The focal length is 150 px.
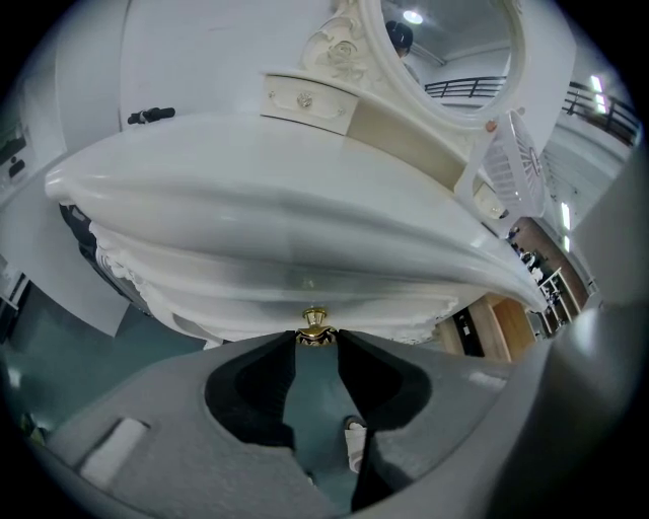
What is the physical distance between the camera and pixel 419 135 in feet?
0.763

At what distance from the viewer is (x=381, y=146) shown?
0.271 metres

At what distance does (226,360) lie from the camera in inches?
2.16

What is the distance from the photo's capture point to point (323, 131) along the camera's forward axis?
0.230 metres

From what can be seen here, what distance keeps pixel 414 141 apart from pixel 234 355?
0.419 m

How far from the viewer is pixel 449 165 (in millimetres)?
267

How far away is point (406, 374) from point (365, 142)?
0.364m

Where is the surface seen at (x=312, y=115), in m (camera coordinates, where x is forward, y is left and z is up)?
(0.209, 0.015, 0.247)

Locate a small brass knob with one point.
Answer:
(315, 325)

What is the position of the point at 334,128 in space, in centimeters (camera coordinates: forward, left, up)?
(23.1, -2.3, 23.6)

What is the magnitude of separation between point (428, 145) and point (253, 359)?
43.0cm

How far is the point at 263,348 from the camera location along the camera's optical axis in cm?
7.0

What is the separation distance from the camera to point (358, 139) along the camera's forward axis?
0.262 metres

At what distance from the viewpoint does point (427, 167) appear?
0.952 feet

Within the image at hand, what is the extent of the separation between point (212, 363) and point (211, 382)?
1.1 cm
